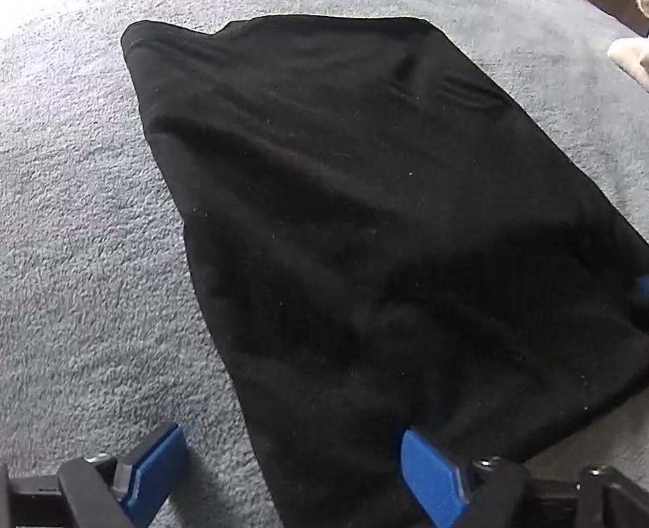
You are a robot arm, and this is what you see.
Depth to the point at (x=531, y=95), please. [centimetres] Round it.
About 35 centimetres from the camera.
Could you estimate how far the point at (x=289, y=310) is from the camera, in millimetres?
Roughly 177 millimetres.
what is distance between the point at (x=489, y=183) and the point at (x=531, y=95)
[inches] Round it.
Around 6 inches, point to point.
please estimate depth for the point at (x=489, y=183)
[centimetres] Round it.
Close to 24 centimetres.
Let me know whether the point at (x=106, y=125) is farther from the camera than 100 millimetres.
yes
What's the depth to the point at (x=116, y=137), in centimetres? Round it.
The depth is 24 centimetres.
